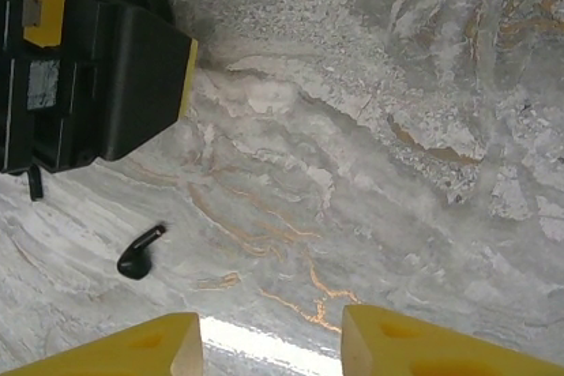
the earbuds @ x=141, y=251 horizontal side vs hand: Left.
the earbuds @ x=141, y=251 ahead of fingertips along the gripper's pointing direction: 0.152m.
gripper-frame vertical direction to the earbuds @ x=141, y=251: Down.
